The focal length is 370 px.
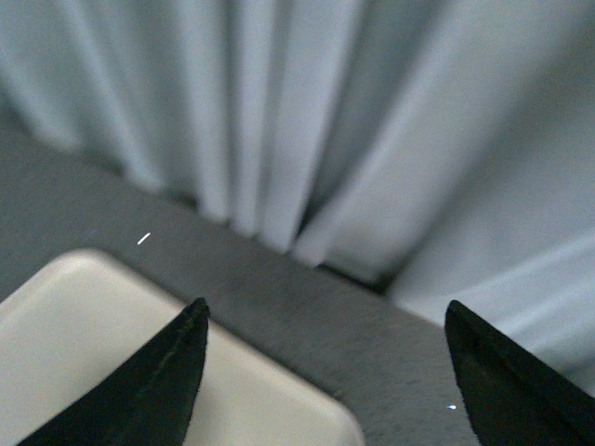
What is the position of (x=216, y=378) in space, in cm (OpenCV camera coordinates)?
(-6.3, 11.8, 28.7)

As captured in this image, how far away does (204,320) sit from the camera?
0.093m

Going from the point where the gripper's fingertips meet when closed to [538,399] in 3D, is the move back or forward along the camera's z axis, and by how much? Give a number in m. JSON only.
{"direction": "back", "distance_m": 0.034}

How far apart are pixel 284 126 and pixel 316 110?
33 mm

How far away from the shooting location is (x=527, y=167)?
20.7cm

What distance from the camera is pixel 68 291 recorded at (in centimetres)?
31.2

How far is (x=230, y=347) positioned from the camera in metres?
0.303

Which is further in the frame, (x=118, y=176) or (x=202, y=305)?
(x=118, y=176)

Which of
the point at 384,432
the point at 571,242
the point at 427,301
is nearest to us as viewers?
the point at 571,242

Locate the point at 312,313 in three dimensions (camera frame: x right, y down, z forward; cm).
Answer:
(1.3, 7.7, 33.1)

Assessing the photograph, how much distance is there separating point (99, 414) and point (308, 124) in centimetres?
22.0

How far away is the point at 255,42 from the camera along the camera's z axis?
0.720ft

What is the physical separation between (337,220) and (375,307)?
8.9 cm

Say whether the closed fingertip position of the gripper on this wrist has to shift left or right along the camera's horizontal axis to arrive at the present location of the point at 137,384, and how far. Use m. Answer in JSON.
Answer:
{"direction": "left", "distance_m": 0.037}

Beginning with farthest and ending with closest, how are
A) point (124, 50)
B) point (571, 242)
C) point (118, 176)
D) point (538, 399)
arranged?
point (118, 176), point (124, 50), point (571, 242), point (538, 399)

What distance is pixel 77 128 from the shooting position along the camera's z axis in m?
0.403

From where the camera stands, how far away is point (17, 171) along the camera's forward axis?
0.384 metres

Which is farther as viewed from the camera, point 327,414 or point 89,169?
point 89,169

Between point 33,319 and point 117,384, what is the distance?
29.3cm

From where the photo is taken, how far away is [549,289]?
0.230m

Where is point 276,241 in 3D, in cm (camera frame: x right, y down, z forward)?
(-2.1, 1.4, 36.9)

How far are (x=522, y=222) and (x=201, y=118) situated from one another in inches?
9.51

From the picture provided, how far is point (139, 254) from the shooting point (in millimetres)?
342

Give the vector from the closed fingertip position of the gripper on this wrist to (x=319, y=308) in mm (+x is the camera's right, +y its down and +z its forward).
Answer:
(12, 50, 235)

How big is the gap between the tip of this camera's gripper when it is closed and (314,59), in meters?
0.162

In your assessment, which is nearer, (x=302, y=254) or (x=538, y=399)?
(x=538, y=399)

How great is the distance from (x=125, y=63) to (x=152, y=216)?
14.2 cm
